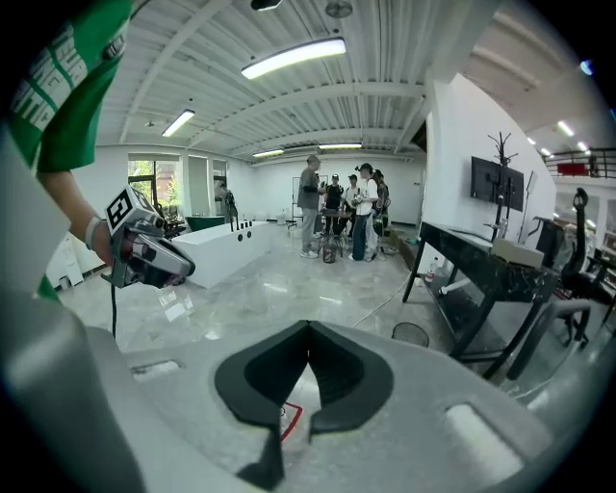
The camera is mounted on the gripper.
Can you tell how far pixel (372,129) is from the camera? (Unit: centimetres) The camera sees pixel (372,129) at a depth of 271.8 cm.
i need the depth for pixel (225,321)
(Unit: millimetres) Pixel (225,321) lies at roughly 1081 mm from the camera.
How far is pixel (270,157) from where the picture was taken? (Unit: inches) The range from the camera to pixel (270,157) is 173.4 in.
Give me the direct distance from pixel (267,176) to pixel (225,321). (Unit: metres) Pixel (267,176) and pixel (225,321) are 4.927 m apart.
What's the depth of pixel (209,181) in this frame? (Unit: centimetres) The z-distance from the camera to pixel (209,181) is 389.6 cm.
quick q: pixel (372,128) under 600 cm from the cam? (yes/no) yes
